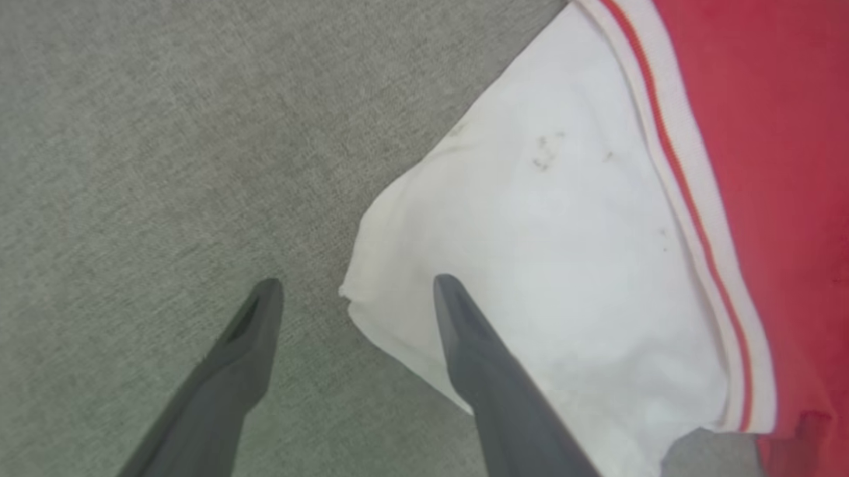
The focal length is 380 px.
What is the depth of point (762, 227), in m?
0.122
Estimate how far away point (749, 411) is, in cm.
12.2
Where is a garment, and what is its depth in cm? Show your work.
Position in the image: (529, 210)
Edges: (441, 141), (721, 416)
Apparent size = √((721 - 441)² + (416 - 141)²) = 392 px
Physical size ≈ 13.2 cm
Depth = focal length · physical size / apparent size = 380 · 13.2 / 392 = 12.8 cm
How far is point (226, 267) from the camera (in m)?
0.116
